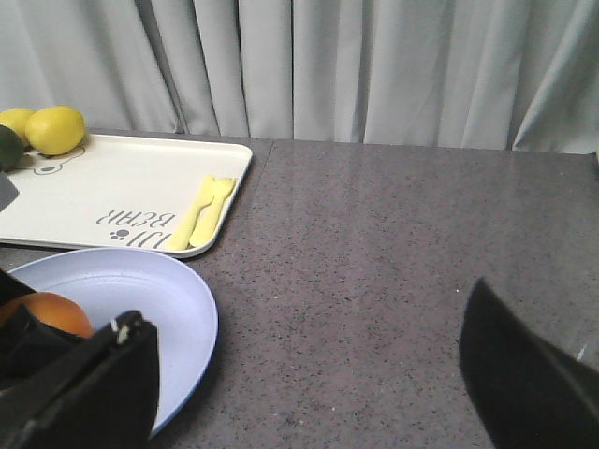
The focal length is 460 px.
Does the spot at pixel 83,103 lie beyond 50 cm of the camera? (yes/no) Answer: yes
Does the camera see the plate seen at 179,310 from a shorter distance than the spot at pixel 261,255? (yes/no) Answer: yes
What's the spatial distance between the plate seen at 179,310 and the spot at pixel 571,349, in cm? Round it. Reply in plain English. Answer: I get 33 cm.
